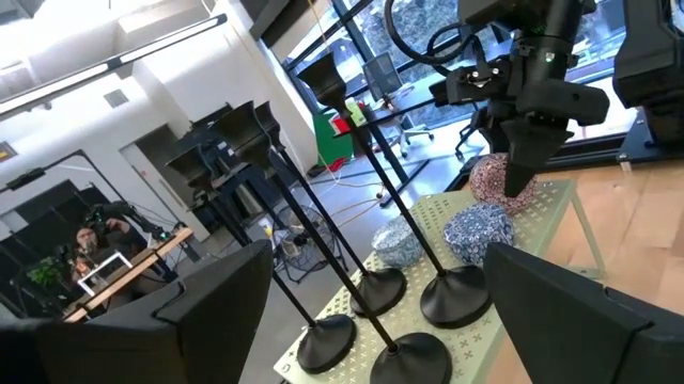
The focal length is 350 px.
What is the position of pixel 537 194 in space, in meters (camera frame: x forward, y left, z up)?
(0.381, -0.213, 0.001)

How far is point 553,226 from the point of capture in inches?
12.97

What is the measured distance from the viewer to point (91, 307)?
2.503 m

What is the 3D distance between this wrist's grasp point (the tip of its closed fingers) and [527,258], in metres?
0.042

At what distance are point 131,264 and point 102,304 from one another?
1.187ft

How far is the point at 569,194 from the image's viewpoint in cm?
35.9

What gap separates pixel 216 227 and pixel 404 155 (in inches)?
113.55

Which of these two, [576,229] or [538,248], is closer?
[538,248]

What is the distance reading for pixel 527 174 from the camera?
33.2 centimetres

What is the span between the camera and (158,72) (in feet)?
14.253

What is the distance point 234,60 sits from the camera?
15.153 ft

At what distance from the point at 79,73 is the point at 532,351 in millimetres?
4050

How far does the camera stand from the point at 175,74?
173.72 inches

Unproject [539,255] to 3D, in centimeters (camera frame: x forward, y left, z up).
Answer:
(30.9, -17.5, -5.4)

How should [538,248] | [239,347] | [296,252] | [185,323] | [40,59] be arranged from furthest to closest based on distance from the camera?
[40,59], [296,252], [538,248], [239,347], [185,323]

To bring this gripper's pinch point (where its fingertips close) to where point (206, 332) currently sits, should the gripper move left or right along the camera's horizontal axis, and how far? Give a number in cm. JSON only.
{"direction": "left", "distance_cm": 3.7}

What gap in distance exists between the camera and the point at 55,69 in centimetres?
343.2

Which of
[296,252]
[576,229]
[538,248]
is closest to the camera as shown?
[538,248]

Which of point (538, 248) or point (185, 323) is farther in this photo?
point (538, 248)

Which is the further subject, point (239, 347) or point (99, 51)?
point (99, 51)

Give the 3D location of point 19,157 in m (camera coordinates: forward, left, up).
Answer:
(3.761, 3.577, 0.418)

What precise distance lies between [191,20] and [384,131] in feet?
8.141

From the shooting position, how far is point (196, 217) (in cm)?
482.4

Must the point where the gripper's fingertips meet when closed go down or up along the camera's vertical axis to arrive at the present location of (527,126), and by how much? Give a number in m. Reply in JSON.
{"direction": "up", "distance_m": 0.082}

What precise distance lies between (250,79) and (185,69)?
821mm

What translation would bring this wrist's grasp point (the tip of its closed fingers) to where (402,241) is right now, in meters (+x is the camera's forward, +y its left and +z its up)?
(0.279, -0.054, -0.033)

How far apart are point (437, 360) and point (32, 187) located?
4395mm
